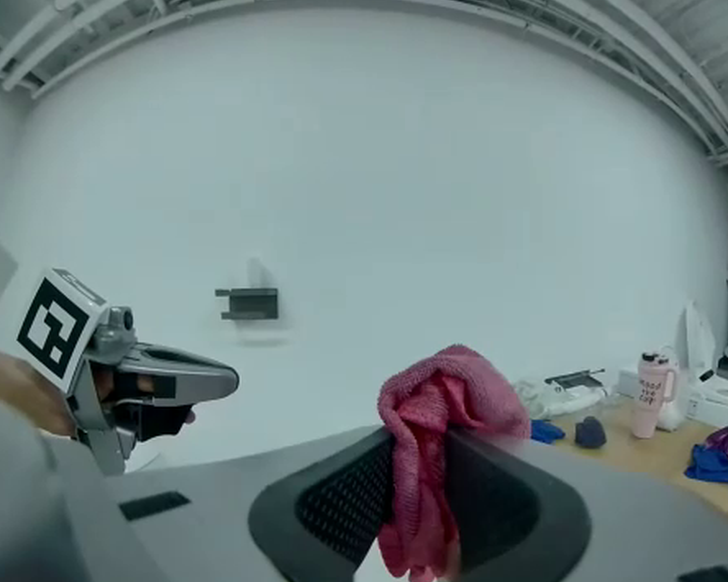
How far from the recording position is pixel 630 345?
743 mm

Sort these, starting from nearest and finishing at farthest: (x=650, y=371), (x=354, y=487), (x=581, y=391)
(x=354, y=487) → (x=650, y=371) → (x=581, y=391)

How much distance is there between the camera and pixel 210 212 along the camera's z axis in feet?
2.557

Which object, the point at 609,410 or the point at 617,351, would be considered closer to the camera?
the point at 609,410

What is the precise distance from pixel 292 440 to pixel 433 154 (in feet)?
3.558

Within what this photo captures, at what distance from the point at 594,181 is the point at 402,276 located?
1018mm

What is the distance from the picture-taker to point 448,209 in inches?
30.82

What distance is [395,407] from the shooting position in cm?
9.4

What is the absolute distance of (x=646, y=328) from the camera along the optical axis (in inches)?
29.00

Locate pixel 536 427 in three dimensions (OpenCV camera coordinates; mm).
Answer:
(472, 388, 523)

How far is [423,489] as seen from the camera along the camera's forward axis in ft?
0.287

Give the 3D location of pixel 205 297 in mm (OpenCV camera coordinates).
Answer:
(-513, 15, 774)

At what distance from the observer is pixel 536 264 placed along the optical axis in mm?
775

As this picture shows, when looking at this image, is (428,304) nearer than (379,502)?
No

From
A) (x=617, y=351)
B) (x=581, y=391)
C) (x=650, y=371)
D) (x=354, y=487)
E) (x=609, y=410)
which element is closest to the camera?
(x=354, y=487)

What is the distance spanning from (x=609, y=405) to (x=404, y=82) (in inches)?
56.52

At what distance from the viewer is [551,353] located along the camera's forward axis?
76.2 cm

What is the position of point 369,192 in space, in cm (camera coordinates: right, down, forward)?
(1.1, -31.6, 78.4)

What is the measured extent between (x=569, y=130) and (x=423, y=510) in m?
1.431

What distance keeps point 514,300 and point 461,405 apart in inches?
33.24

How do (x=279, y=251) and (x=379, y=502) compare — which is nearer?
(x=379, y=502)

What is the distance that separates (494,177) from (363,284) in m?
0.615

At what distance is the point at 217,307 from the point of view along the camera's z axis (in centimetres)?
77.4
